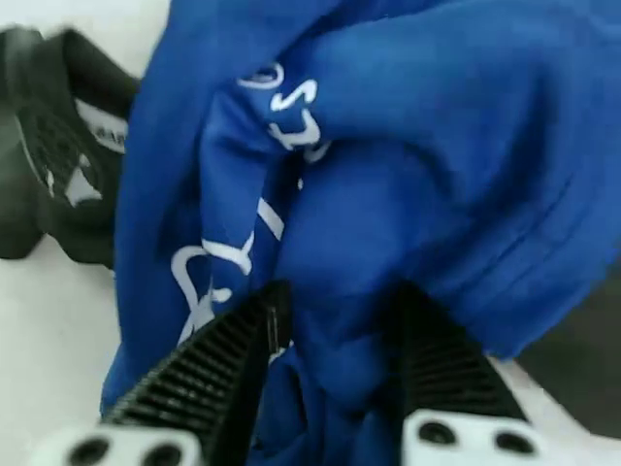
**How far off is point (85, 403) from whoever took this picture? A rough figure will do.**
About 0.21 m.

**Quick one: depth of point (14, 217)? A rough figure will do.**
About 0.21 m.

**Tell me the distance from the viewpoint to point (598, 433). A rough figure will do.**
About 0.15 m.

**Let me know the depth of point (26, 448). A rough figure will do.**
About 0.23 m.

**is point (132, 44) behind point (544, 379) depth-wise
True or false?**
True.

